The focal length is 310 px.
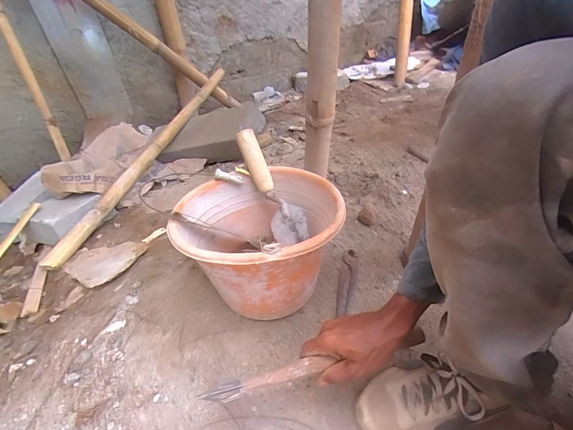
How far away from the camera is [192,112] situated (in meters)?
1.434

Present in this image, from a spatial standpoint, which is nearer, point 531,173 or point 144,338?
point 531,173

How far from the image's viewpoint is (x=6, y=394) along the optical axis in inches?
23.27

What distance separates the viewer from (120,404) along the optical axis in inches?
19.09

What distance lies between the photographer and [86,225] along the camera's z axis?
3.207 ft

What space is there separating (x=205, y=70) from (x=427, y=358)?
183.5 cm

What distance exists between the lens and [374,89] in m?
1.907

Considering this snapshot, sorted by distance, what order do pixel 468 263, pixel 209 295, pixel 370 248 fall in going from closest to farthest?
pixel 468 263 → pixel 209 295 → pixel 370 248

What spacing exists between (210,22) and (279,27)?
0.421 meters

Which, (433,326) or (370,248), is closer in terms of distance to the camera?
(433,326)

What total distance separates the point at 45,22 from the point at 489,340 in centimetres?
196.6

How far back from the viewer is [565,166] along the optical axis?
164 mm

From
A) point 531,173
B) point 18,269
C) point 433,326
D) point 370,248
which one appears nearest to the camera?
point 531,173

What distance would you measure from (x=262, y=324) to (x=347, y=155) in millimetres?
713

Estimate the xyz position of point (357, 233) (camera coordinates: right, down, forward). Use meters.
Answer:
(0.169, 0.046, 0.743)

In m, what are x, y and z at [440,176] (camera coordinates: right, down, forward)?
(0.109, -0.027, 0.222)

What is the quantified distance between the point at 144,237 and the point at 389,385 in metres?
0.793

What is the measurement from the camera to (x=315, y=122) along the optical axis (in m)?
0.761

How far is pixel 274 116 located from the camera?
71.21 inches

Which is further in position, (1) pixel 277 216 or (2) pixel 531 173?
(1) pixel 277 216

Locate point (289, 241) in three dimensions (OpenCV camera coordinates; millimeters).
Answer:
(6, 53, 617)

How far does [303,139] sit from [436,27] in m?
1.453

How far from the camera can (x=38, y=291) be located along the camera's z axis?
83.3 centimetres
